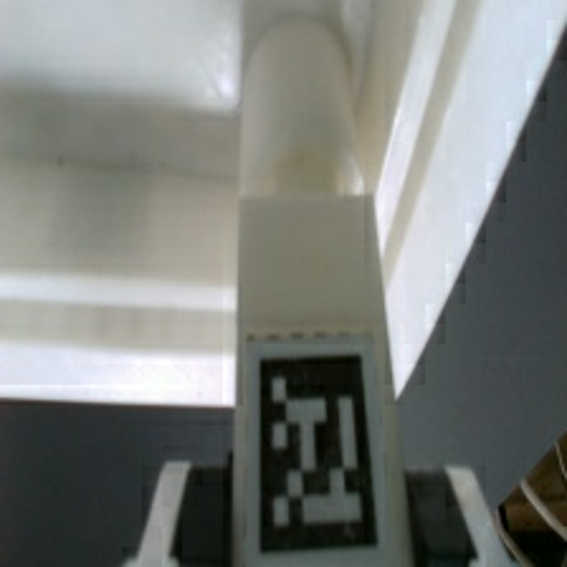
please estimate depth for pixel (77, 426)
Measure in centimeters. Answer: Approximately 20.3 cm.
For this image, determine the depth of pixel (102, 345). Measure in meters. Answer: I'd say 0.120 m.
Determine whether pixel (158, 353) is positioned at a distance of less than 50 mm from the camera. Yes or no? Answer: no
